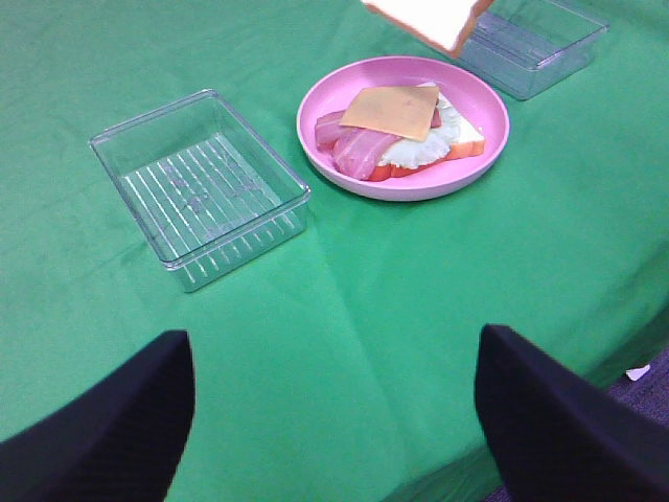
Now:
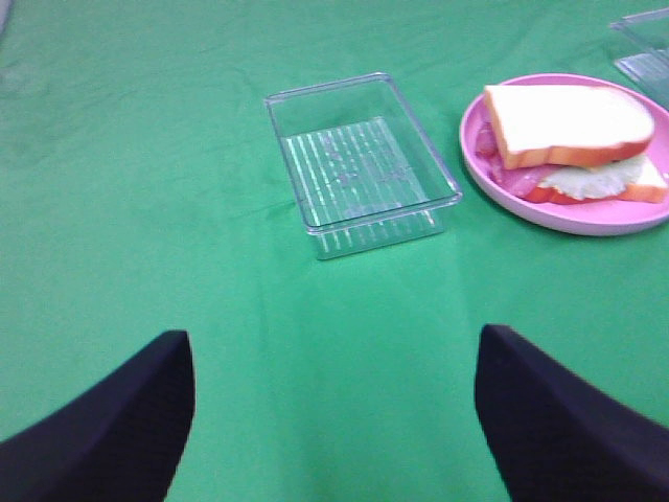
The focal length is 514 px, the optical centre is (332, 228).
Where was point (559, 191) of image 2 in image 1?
[397, 166]
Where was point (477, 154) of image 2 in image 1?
[318, 148]
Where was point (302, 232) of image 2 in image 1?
[162, 270]
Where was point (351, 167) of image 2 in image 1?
[200, 190]
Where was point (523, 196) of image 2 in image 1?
[366, 177]
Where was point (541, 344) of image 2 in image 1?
[414, 309]
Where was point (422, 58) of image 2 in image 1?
[246, 66]
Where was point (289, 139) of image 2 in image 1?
[126, 177]
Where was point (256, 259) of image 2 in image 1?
[120, 310]
